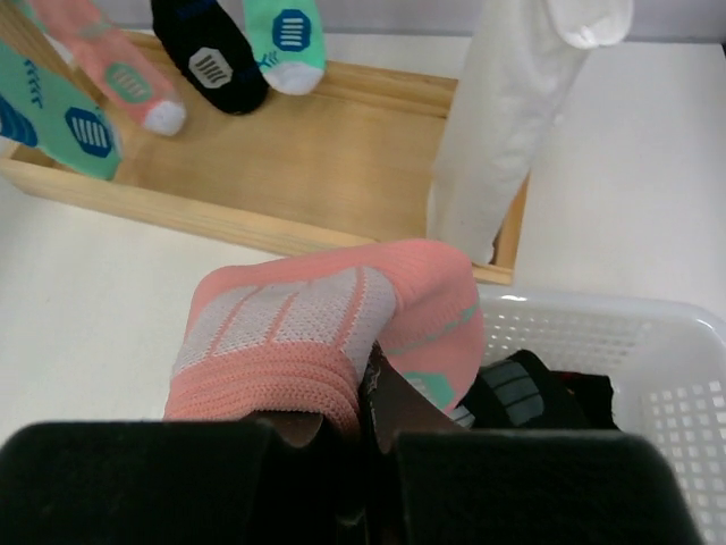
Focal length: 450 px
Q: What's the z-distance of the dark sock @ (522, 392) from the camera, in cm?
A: 35 cm
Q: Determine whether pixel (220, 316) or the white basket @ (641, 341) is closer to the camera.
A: pixel (220, 316)
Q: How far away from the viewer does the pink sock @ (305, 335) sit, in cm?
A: 10 cm
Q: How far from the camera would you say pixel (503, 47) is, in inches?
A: 7 in
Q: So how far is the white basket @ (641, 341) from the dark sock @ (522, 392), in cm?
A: 10 cm
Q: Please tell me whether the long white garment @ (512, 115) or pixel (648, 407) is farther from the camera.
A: pixel (648, 407)
